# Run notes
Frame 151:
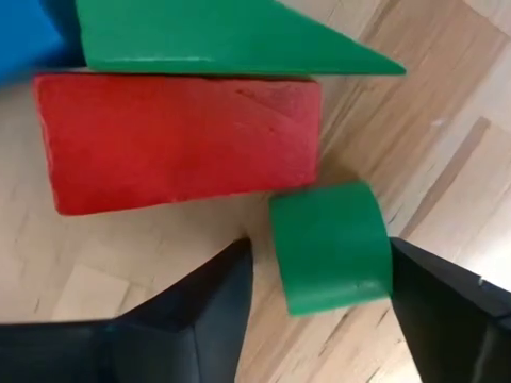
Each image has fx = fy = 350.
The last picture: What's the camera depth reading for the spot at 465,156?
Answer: 0.100 m
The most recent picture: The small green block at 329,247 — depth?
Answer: 0.088 m
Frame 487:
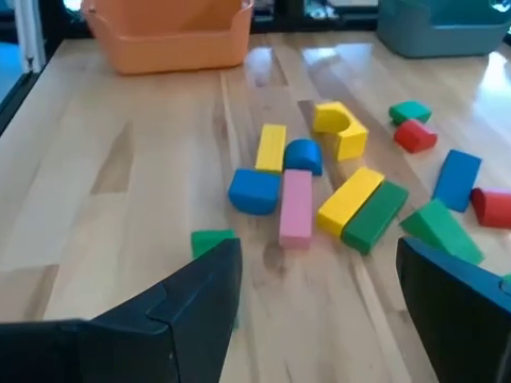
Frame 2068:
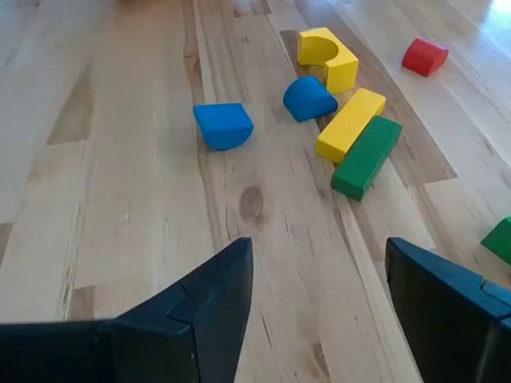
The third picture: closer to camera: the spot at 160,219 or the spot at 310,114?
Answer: The spot at 160,219
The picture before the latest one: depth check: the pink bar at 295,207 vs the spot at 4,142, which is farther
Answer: The spot at 4,142
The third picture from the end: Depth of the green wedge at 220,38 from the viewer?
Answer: 0.062 m
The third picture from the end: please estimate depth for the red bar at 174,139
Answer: 0.077 m
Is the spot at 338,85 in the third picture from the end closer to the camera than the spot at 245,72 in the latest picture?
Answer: Yes
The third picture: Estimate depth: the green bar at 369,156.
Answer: 0.241 m
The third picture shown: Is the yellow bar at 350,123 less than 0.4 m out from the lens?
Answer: Yes
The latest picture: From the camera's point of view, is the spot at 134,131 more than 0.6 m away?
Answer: No
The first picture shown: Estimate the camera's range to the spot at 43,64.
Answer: 0.065 m
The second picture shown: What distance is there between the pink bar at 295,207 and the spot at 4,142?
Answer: 0.303 m
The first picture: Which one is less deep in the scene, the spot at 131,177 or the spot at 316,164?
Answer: The spot at 131,177
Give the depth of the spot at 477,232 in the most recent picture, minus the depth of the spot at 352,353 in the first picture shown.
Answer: 0.090 m
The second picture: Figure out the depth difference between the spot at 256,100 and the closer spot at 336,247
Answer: 0.159 m
